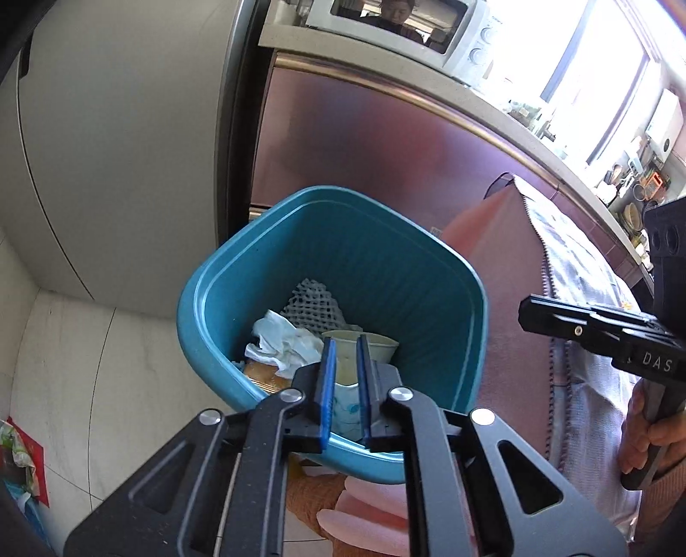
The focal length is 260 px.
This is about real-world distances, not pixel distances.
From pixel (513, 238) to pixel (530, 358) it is 159 millimetres.
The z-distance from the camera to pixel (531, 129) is 812 millimetres.
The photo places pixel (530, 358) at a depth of 145 millimetres.
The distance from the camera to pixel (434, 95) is 356 millimetres.
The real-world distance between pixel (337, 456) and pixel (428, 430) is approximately 61 millimetres.
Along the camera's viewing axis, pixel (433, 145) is 434 millimetres out.
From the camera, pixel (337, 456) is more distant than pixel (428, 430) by 38 millimetres.
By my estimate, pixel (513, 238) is 253 millimetres from the camera.
